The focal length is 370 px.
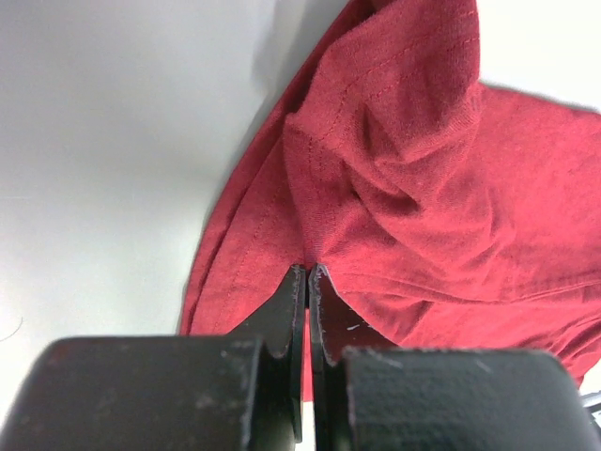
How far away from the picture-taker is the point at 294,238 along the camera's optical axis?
7.00 inches

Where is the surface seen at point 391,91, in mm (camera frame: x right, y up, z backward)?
(31, 49, -132)

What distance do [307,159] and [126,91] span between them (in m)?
0.071

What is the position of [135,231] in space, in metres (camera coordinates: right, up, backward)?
(-0.073, -0.002, -0.157)

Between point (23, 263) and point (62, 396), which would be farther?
point (23, 263)

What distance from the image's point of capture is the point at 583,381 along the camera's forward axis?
1.721ft

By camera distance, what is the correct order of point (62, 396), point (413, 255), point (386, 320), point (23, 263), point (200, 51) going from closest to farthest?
1. point (62, 396)
2. point (200, 51)
3. point (23, 263)
4. point (413, 255)
5. point (386, 320)

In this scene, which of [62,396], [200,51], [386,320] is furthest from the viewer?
[386,320]

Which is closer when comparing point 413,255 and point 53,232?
point 53,232

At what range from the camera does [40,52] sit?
112 mm

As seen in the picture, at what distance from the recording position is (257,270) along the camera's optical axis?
185mm

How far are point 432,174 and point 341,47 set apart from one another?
0.061 metres

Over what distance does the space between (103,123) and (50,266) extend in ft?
0.225

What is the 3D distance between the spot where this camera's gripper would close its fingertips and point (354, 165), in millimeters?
48

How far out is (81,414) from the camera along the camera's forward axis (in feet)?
0.100

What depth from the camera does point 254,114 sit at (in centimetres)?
14.5

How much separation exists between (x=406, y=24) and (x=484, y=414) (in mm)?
128

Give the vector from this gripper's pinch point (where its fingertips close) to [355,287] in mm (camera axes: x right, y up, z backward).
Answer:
(27, -15, -58)

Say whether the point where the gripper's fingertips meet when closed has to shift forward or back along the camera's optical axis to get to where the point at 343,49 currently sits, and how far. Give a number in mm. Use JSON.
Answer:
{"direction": "back", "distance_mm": 20}

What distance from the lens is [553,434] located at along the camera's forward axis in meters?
0.029

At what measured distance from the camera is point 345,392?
3.5 centimetres

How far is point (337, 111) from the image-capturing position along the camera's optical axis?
13.8 centimetres

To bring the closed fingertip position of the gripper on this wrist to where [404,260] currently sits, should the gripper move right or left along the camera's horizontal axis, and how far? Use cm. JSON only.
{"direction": "right", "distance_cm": 5.3}

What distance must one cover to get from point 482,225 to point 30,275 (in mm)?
214

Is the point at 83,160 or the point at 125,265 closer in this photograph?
the point at 83,160

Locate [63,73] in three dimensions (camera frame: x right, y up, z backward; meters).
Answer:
(-0.078, 0.049, -0.117)

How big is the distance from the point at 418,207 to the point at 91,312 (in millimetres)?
162
